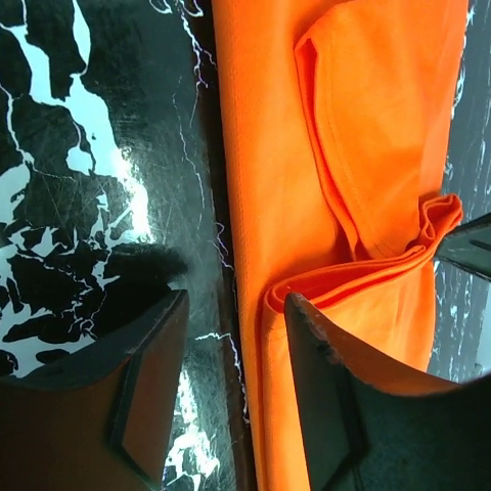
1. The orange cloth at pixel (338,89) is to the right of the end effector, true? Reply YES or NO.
YES
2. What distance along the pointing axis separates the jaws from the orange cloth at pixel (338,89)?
8.5 centimetres in the pointing direction.
